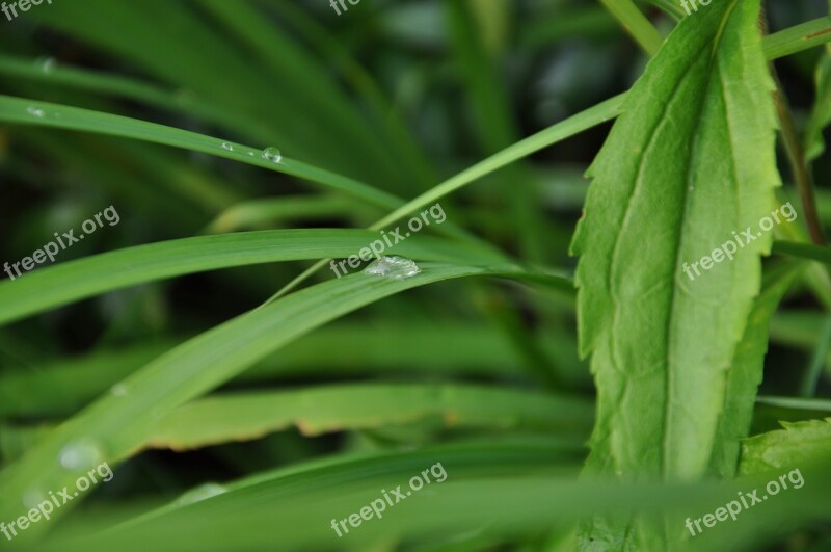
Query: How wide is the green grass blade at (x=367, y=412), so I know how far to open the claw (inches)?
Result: 0.3 in
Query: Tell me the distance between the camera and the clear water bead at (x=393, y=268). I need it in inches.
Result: 6.1 in
